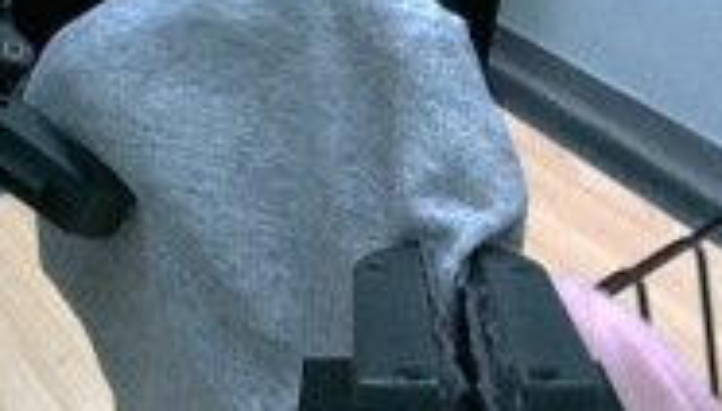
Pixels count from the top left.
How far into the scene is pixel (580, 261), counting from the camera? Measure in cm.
Around 56.0 cm
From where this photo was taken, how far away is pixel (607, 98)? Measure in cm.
Around 175.9 cm
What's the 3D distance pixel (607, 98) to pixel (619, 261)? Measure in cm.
Around 127.1 cm
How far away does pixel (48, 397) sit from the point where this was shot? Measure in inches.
Around 18.0 in
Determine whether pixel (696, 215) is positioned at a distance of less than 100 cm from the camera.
No
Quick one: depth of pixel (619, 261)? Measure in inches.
Around 22.1 in
